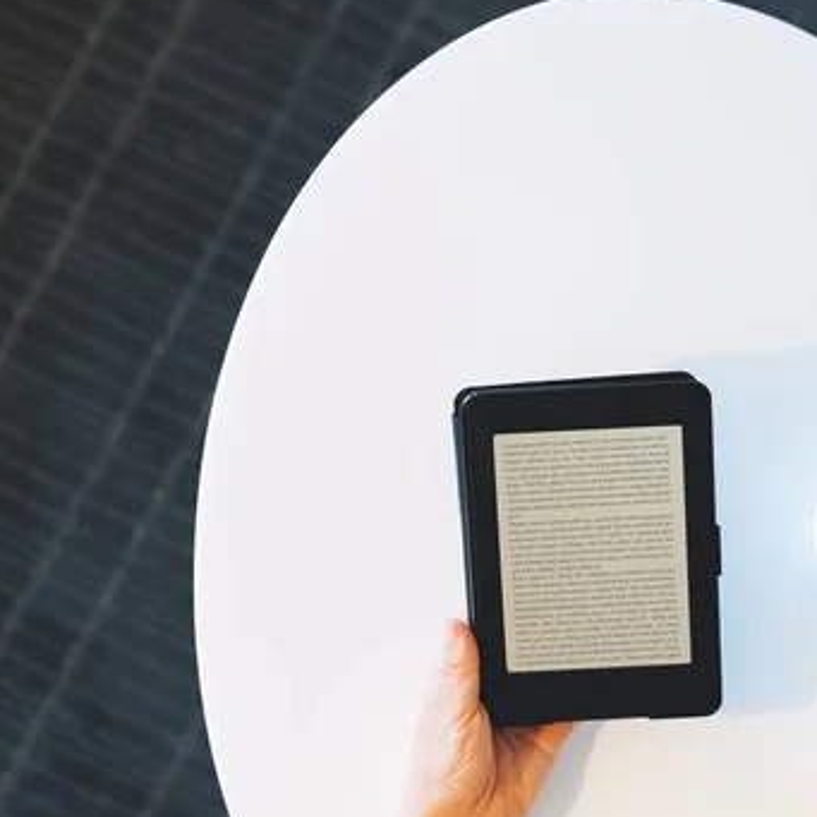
Can you estimate how wide the e-reader actually is? Report lengths in centimetres. Reply in plain English.

I'd say 13 centimetres.

Depth reading at the white oval table? Report lengths in centimetres. Reply in plain English.

About 130 centimetres.

